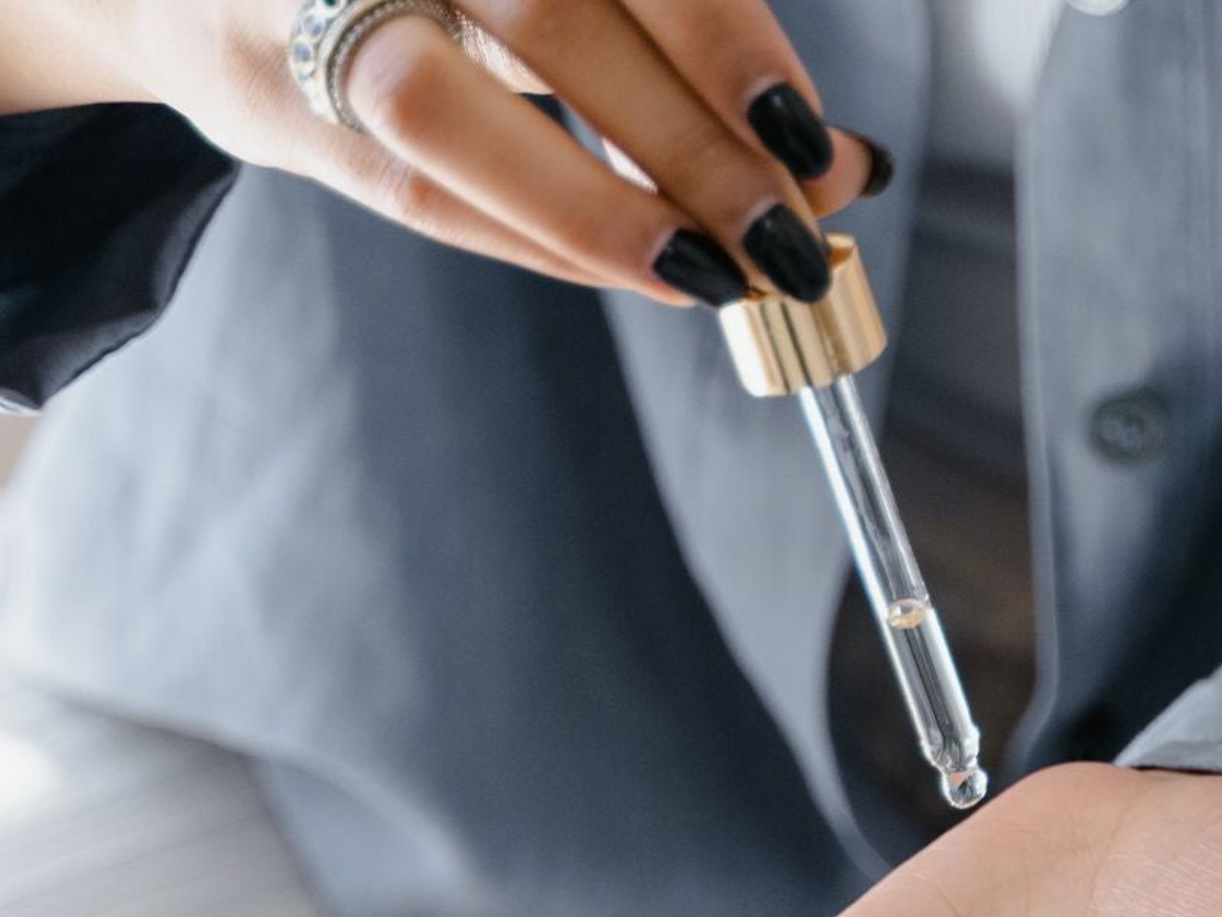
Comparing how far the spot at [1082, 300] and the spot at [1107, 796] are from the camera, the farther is the spot at [1082, 300].
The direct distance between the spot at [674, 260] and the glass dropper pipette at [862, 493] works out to 6.4 centimetres.
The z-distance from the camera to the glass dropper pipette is 43.8 centimetres.
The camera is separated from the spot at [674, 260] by 38.5 centimetres.
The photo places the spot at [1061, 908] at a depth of 42.6 centimetres.
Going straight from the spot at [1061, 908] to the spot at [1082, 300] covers 16.7 centimetres.
